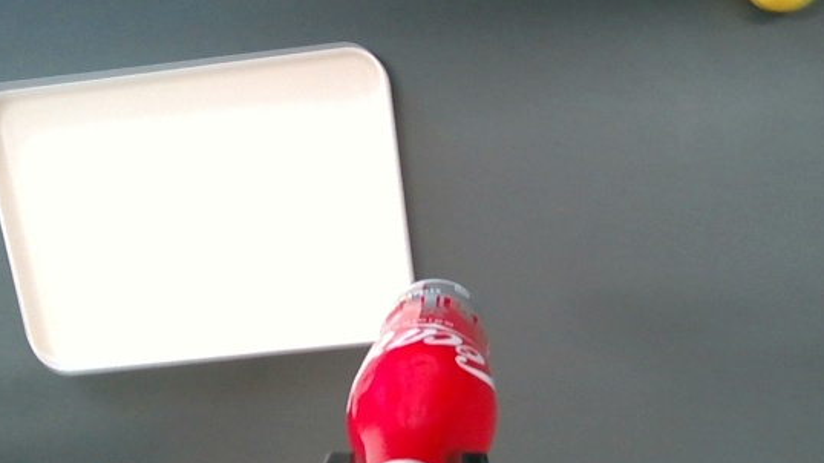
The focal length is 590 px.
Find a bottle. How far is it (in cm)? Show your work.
Pixel: (423, 400)
Edges: (351, 444), (488, 446)
Span in pixels = sqrt((488 - 351)^2 + (446 - 444)^2) = 137 px
Physical span: about 3.9 cm
Depth = focal length * physical span / span in pixels = 590 * 3.9 / 137 = 16.8 cm
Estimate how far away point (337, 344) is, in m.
0.56
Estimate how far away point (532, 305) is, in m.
0.55
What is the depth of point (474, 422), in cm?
16.6
